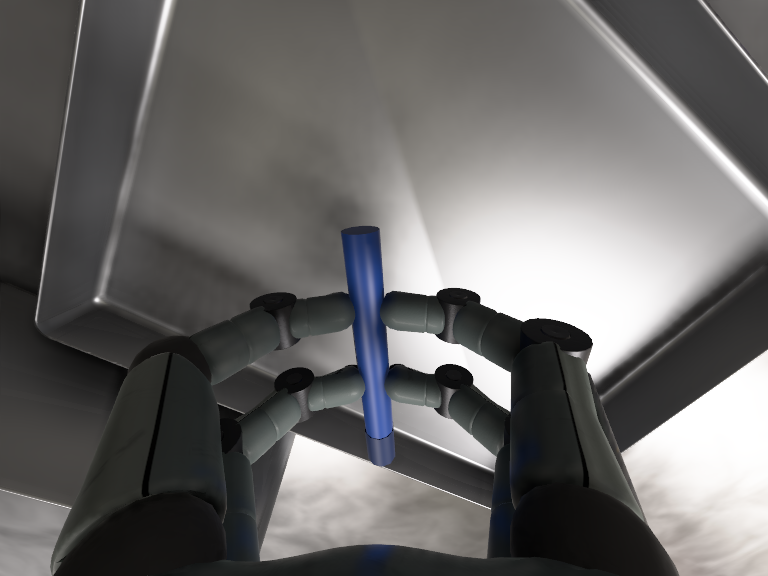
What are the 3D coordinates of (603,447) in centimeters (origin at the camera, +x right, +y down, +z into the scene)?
(3.8, 2.7, 4.7)

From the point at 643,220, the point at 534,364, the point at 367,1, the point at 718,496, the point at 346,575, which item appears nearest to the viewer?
the point at 346,575

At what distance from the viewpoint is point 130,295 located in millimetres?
168

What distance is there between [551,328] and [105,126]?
18.9 centimetres

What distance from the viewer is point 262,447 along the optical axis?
3.77 inches

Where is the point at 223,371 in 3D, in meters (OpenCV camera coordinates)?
(-0.046, 0.024, 0.080)

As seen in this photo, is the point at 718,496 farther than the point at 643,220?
Yes

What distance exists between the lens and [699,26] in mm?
99

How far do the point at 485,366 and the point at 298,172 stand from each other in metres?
0.17

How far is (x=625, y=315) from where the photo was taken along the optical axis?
0.18 meters

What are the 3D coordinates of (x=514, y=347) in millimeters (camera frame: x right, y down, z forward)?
(38, 17, 80)

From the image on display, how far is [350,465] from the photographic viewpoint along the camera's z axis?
0.785 feet

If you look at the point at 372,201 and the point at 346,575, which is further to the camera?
the point at 372,201

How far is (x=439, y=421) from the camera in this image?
215 millimetres

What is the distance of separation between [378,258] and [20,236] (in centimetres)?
20.9

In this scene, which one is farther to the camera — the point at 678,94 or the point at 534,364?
the point at 678,94

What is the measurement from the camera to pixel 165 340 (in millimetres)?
75

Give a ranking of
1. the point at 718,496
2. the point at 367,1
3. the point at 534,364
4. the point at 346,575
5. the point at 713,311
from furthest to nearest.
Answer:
1. the point at 718,496
2. the point at 713,311
3. the point at 367,1
4. the point at 534,364
5. the point at 346,575

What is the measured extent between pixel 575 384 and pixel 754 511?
0.45m

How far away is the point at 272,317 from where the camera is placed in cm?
9.3

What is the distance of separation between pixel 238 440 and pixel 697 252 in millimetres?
252

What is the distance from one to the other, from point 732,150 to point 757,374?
181mm

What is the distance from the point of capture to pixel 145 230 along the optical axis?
152 millimetres
